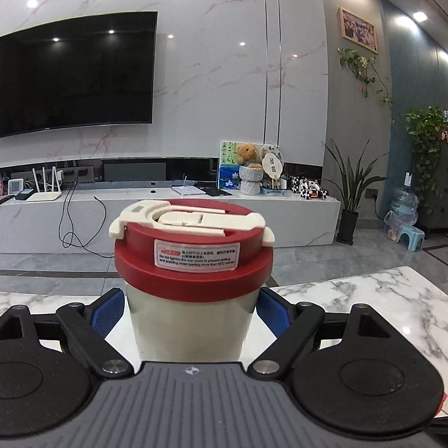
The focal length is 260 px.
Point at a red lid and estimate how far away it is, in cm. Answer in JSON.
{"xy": [137, 252], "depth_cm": 10.8}
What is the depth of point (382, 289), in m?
0.369
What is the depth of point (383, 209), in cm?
177.5
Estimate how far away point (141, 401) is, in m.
0.048
